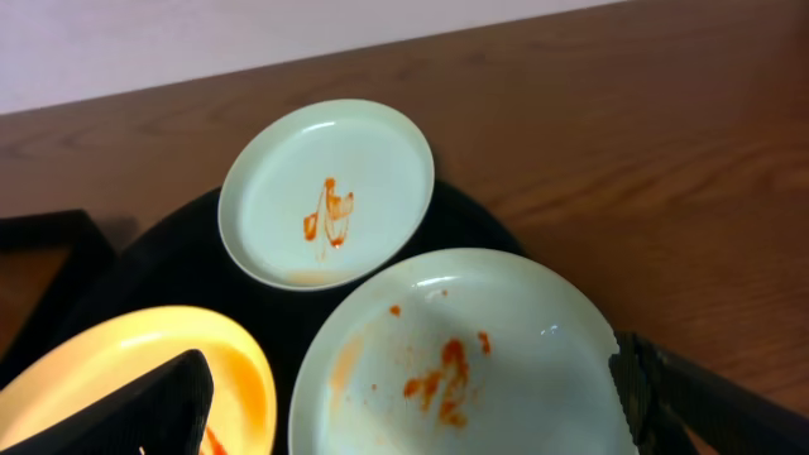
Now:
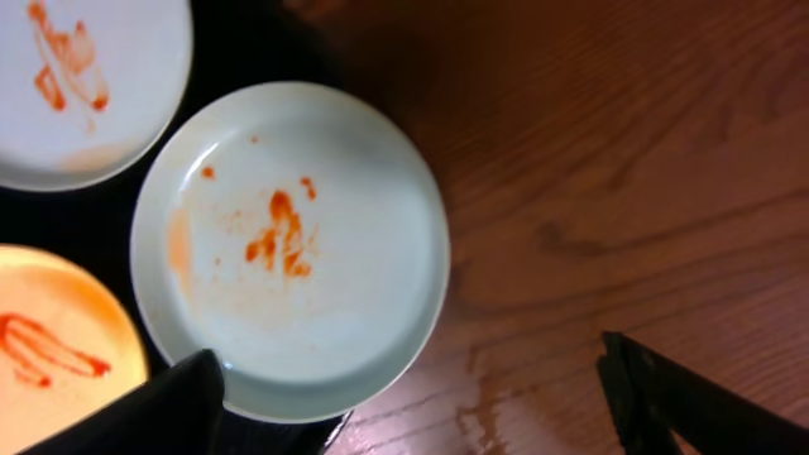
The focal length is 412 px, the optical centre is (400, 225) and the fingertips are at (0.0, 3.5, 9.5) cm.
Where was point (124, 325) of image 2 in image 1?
[265, 423]
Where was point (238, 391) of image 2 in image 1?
out of view
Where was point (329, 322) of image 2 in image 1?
out of view
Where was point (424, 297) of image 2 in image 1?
out of view
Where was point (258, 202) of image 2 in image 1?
[432, 344]
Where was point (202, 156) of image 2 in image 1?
[396, 295]
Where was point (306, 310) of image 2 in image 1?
out of view
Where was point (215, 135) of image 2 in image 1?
[413, 281]
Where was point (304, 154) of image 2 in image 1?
[489, 313]
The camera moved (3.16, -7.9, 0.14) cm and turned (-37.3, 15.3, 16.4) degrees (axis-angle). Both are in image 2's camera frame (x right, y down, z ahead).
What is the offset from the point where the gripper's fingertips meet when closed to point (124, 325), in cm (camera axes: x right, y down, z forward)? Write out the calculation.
In image 1: (265, 423)
Lens distortion: small
With the camera's turn undone = (265, 423) rotated by (37.3, -15.3, -16.4) degrees = (177, 194)
Parallax in y = 194 - 325 = -131 px
Pixels from centre = 194 - 225 = -31 px
Depth = (focal length × move down - pixels from centre × move ahead) / parallax = (412 × (-7.9) - (-31) × 0.14) / (-131) = (-3254.8 - (-4.34)) / (-131) = -3250.46 / (-131) = 24.8 cm
Right of the camera ≈ -16.9 cm
Down from the camera ≈ 6.1 cm
From the fingertips = (right, down, depth) - fingertips = (-16.9, 6.1, 24.8) - (0.0, 3.5, 9.5) = (-16.9, 2.6, 15.3) cm
If I closed now, would that point be between the fingertips? no
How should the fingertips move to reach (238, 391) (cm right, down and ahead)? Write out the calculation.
In image 1: out of view, so can't triangulate
Estimated depth ≈ 23.5 cm
Right of the camera ≈ -9.4 cm
Down from the camera ≈ 9.5 cm
From the fingertips = (right, down, depth) - fingertips = (-9.4, 9.5, 23.5) - (0.0, 3.5, 9.5) = (-9.4, 6.0, 14.0) cm
If I closed now, would that point be between the fingertips? no
